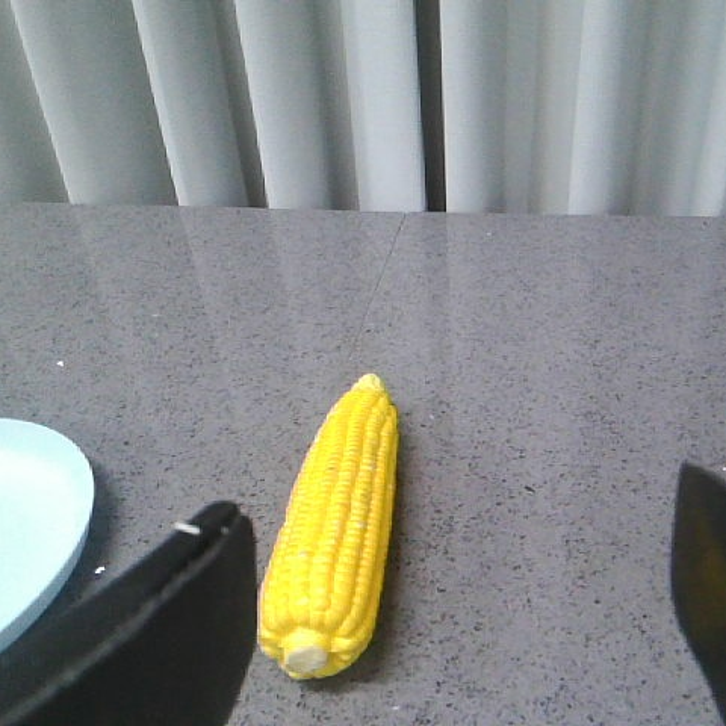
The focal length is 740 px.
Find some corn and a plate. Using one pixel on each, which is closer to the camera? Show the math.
Corn: at (325, 570), depth: about 29.1 cm
Plate: at (32, 475), depth: about 40.0 cm
Comparison: 29.1 < 40.0
Closer: corn
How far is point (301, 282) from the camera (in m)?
0.592
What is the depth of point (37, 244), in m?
0.663
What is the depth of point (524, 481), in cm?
39.9
